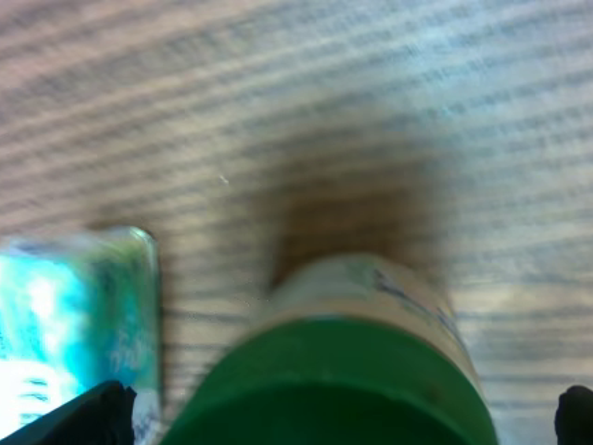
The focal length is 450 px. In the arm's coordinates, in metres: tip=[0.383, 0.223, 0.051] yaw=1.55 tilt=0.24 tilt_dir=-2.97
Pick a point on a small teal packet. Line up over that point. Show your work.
Small teal packet: at (52, 329)
Spot straight below the gripper: (364, 316)
Error right in the picture: about -0.073 m
Error up in the picture: about 0.011 m (measured in the arm's xy plane; from this camera angle, the point appears below the landing spot)
Picture right, in the arm's axes = (cos(yaw), sin(yaw)) = (cos(1.55), sin(1.55)) = (0.021, 1.000)
Picture up, in the arm's axes = (-sin(yaw), cos(yaw)) = (-1.000, 0.021)
Move = error right * picture right + error up * picture up = -0.073 * (0.021, 1.000) + 0.011 * (-1.000, 0.021) = (-0.013, -0.073) m
New position = tip + move = (0.383, 0.223) + (-0.013, -0.073) = (0.370, 0.150) m
Length of the move = sqrt((-0.013)^2 + (-0.073)^2) = 0.074 m
Lined up before the move (within 0.02 m)? 0.074 >= 0.02, so no
